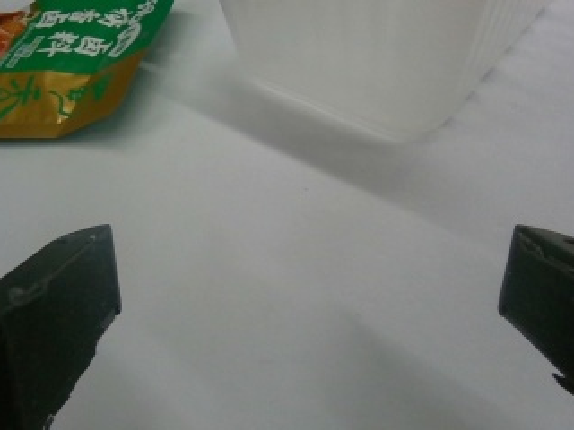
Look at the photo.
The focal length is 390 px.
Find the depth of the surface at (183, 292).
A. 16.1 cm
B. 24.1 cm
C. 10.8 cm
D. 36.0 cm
A

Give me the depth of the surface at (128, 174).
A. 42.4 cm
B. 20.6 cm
B

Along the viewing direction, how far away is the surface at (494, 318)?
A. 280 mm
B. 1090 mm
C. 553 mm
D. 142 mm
D

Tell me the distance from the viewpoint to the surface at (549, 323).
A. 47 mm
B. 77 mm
B

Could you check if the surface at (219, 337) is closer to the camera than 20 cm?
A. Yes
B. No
A

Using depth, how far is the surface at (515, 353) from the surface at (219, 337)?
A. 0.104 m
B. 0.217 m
A

